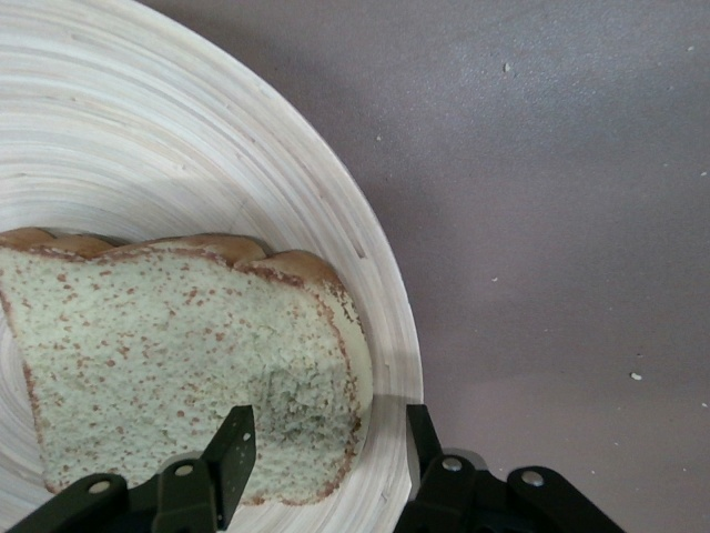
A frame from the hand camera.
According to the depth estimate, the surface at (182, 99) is 14.2 cm from the camera.
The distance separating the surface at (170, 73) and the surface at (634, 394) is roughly 24.1 cm.
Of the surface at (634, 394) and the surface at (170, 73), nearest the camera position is the surface at (170, 73).
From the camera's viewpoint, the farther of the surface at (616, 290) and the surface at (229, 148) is the surface at (616, 290).
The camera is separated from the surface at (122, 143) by 15.8 cm.
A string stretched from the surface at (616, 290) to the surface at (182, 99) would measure 19.5 cm.
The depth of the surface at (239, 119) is 14.1 cm.
